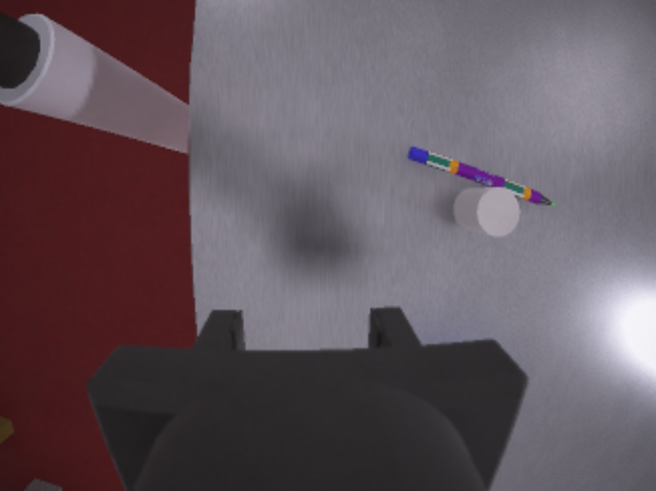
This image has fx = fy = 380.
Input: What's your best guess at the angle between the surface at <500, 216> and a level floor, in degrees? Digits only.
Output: 0
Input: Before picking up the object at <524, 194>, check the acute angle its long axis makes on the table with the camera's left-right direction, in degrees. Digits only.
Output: 16
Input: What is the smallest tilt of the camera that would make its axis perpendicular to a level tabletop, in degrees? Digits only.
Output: 8
